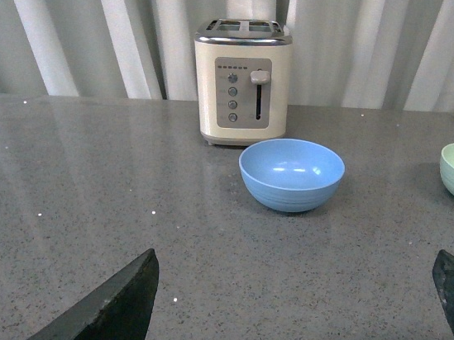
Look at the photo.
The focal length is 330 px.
I need the approach-axis distance from the fingertips to the blue bowl @ <293, 175>. [cm]
Answer:
35.3cm
Is the blue bowl @ <293, 175> left or right of the gripper, and by how much in cm?
Answer:
right: 3.7cm
